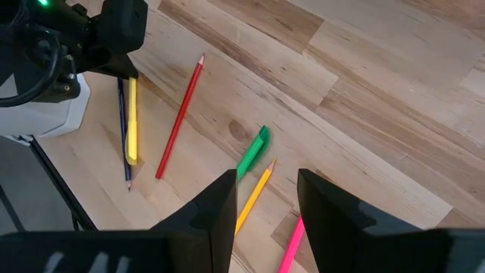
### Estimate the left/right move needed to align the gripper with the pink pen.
33 millimeters right, approximately.

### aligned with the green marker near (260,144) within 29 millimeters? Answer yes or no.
No.

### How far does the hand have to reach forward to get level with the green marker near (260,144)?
About 152 millimeters, forward only.

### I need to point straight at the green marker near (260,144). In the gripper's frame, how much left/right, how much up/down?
It's 4 millimeters right and 45 millimeters down in the gripper's frame.

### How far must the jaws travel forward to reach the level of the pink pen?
Approximately 94 millimeters.

